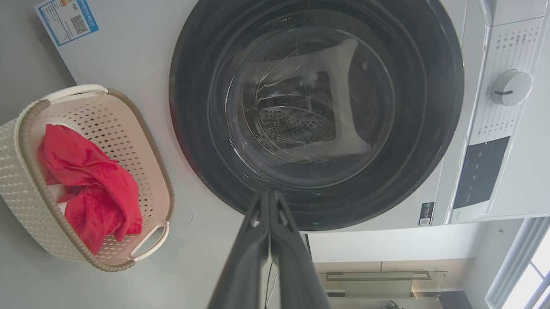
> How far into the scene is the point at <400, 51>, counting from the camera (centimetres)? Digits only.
35.6
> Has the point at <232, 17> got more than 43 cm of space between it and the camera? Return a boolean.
false
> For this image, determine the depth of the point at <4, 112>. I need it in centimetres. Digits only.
32.1
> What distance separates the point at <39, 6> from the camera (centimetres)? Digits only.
35.1
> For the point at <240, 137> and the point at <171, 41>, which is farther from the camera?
point at <240, 137>
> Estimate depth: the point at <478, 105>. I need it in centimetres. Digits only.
34.9
